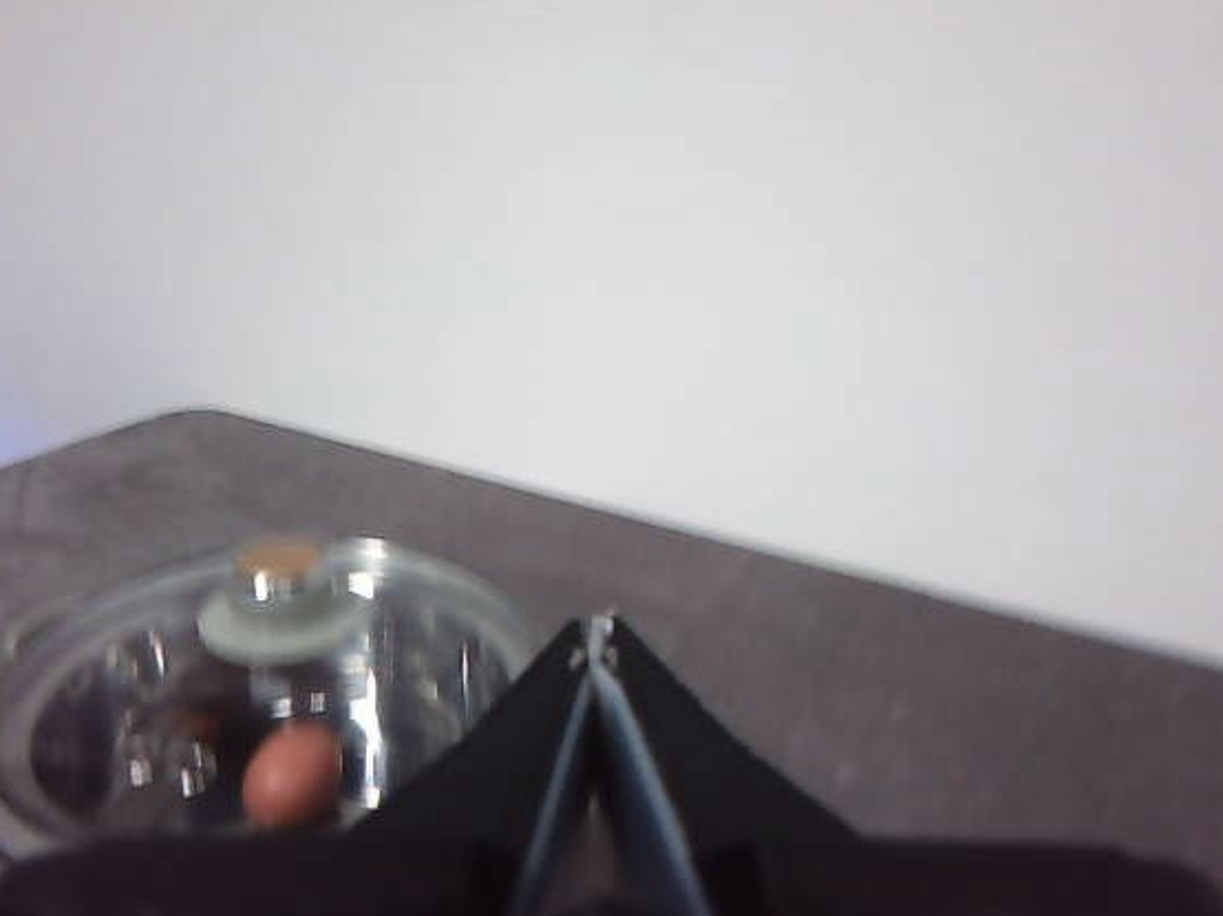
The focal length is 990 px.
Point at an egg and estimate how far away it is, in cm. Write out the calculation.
Position in the image: (296, 764)
Opposite edges: (246, 775), (341, 775)
Apparent size = 341 − 246 = 95 px
Real size ≈ 4.3 cm
Depth = focal length × real size ÷ apparent size = 990 × 4.3 ÷ 95 = 44.8 cm
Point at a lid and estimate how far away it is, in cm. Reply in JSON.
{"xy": [213, 720], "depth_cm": 53.3}
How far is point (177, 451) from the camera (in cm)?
102.6
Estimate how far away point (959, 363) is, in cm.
77.9
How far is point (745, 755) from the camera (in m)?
0.094
